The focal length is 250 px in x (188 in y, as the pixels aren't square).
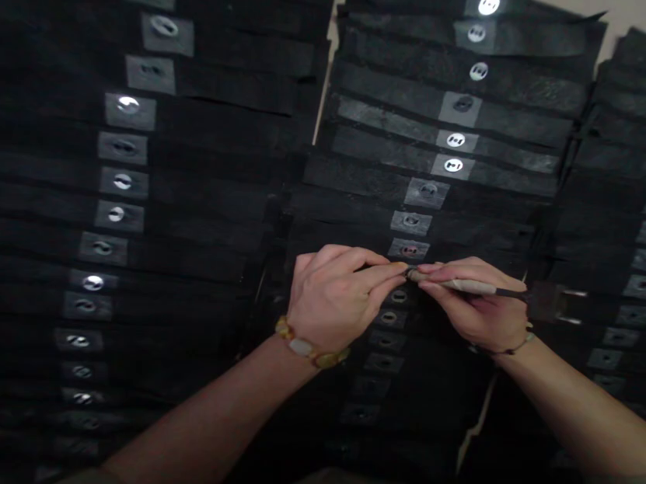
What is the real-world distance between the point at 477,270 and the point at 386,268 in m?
0.076

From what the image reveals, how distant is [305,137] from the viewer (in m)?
0.240

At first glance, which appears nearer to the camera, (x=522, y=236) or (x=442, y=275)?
(x=442, y=275)

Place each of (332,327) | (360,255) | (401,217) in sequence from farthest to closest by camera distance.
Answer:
(401,217)
(360,255)
(332,327)

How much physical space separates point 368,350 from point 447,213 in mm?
213

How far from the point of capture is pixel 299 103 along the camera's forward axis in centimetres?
23.6

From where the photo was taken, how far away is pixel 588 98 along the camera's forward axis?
0.716 feet

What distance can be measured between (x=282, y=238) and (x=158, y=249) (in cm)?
11.4

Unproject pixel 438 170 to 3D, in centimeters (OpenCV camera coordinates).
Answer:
(11.6, -9.6, 23.2)

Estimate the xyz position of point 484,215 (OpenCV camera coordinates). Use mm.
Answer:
(169, -38, 236)

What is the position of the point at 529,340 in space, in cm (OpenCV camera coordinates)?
(18.5, 11.8, 19.5)

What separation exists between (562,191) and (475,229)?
0.110m

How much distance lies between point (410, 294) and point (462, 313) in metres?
0.058

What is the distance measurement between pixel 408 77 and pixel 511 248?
0.828 feet

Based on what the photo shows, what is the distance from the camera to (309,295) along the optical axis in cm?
20.1

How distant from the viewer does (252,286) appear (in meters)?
0.259

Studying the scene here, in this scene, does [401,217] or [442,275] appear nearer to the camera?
[442,275]

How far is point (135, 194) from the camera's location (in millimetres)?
249

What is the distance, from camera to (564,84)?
219mm

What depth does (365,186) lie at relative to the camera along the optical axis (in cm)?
24.0

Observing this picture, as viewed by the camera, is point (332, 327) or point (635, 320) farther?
point (635, 320)

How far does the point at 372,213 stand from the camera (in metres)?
0.243

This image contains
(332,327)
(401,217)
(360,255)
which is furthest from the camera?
(401,217)
